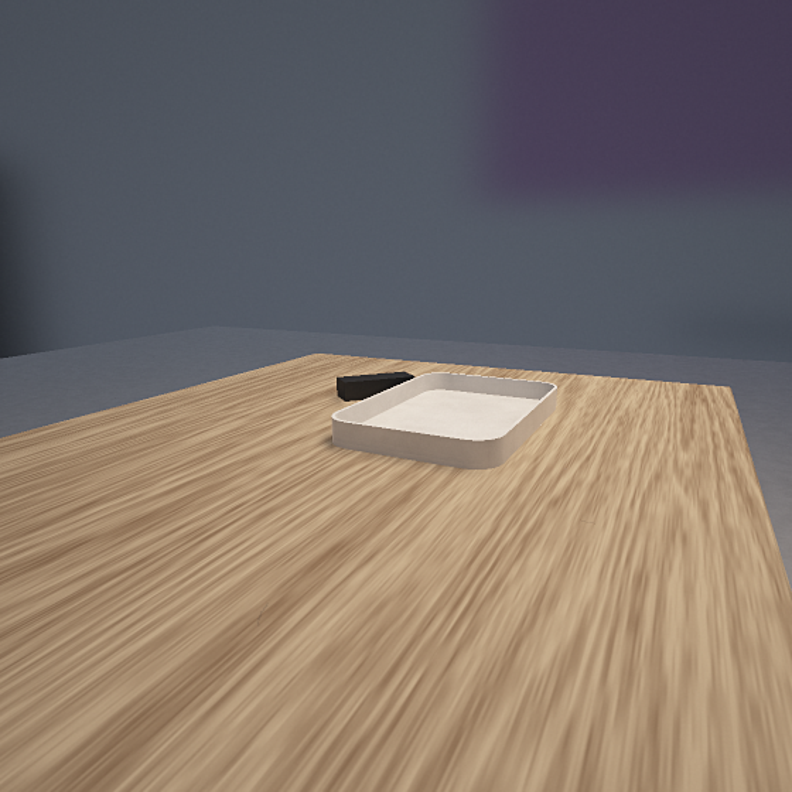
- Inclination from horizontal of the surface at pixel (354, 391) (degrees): 90
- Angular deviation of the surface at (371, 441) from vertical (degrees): 0
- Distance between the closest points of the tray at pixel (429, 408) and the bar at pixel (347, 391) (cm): 0.6
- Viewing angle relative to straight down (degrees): 76
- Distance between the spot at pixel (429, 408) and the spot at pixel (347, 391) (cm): 8.9
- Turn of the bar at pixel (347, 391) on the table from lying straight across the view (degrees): 22
